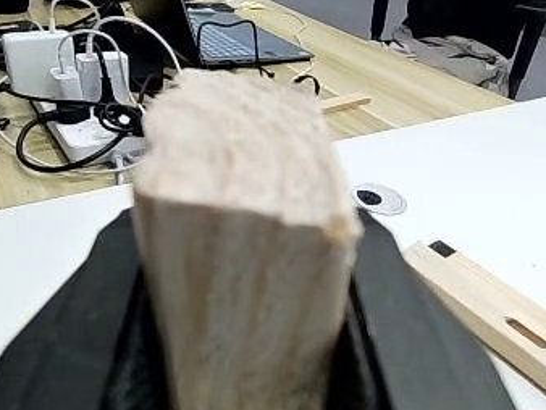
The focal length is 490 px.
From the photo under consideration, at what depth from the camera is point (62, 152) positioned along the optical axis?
544 mm

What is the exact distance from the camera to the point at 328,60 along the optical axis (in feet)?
3.03

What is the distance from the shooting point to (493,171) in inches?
24.44

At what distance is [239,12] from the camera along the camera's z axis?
1179 millimetres

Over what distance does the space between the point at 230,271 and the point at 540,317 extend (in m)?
0.39

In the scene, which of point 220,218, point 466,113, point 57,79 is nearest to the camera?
point 220,218

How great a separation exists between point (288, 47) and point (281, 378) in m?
0.94

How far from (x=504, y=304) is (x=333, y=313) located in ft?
1.24

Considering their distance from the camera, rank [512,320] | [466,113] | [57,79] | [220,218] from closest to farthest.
[220,218], [512,320], [57,79], [466,113]

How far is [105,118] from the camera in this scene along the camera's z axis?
1.798ft

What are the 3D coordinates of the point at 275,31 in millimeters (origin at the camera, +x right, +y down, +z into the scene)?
(4, -381, 1062)

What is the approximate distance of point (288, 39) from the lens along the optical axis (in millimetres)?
1010

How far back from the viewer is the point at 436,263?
0.42 meters

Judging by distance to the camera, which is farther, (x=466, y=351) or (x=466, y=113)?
(x=466, y=113)

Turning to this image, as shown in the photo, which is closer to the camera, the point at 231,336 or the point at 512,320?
the point at 231,336

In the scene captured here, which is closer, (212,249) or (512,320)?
(212,249)

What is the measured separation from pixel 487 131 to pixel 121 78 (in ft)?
1.68

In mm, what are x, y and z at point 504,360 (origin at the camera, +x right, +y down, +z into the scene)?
(170, 115, 375)

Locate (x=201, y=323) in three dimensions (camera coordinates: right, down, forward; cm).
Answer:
(-0.9, 1.5, 6.2)

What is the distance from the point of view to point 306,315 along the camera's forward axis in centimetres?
6.1

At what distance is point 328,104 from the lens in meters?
0.73

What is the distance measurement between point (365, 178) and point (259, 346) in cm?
51.7

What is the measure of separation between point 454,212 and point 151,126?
0.51 metres
